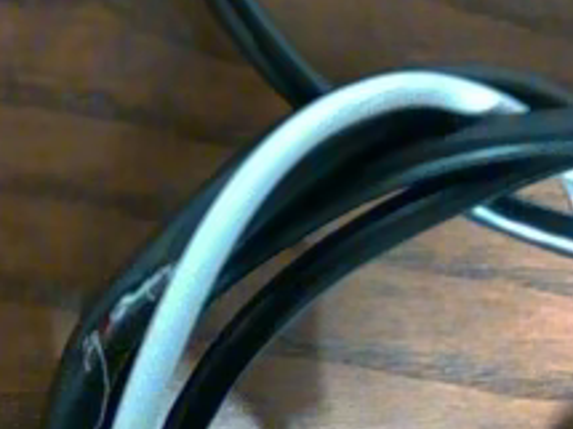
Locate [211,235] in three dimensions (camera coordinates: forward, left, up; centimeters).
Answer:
(7.9, 0.7, -0.2)

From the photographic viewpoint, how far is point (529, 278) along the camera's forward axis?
11.8 cm

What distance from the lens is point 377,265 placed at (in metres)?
0.109

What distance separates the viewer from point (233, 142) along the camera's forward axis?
9.9 centimetres

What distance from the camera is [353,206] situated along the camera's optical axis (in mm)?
89

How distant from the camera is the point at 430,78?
0.092 metres

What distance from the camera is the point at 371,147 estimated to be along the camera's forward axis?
9.2cm

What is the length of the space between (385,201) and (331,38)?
2.1 centimetres

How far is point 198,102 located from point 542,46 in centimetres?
4.4

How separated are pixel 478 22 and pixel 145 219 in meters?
0.047

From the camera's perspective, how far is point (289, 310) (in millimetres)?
91

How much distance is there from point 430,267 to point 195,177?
3.3 cm

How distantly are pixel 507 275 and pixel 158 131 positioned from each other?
51mm

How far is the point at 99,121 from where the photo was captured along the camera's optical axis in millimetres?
93

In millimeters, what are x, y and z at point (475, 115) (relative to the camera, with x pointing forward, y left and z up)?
(95, -20, 10)

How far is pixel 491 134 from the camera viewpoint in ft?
0.300

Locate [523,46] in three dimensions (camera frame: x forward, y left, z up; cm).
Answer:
(11.0, -2.9, 2.1)

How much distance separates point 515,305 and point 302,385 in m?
0.031
